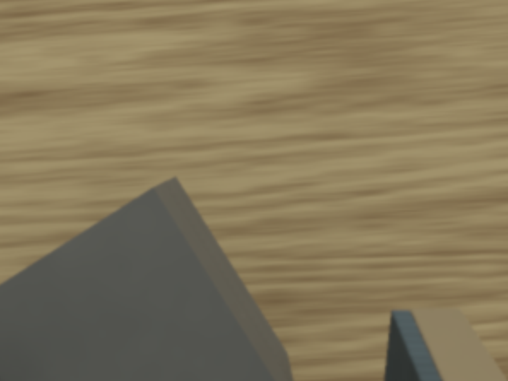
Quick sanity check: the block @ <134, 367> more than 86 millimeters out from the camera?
yes
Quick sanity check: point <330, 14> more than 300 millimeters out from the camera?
no
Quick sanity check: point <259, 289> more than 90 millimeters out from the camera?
yes
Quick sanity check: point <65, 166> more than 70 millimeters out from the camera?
yes
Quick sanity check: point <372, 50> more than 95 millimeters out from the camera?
yes
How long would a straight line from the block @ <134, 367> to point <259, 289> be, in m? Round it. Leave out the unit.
0.04
